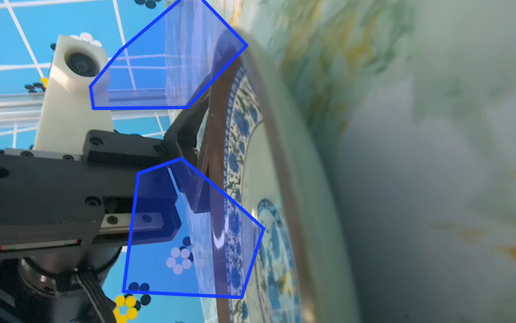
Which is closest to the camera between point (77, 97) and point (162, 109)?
point (77, 97)
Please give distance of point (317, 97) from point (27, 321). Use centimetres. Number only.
23.9
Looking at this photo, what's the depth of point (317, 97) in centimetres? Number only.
8.1
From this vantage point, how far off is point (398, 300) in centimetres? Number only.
6.1
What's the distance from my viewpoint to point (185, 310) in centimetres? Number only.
48.7
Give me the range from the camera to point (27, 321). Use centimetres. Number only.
18.2
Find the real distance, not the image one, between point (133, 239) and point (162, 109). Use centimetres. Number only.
46.9
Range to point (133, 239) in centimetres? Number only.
16.1
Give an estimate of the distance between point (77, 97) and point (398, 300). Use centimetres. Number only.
21.9
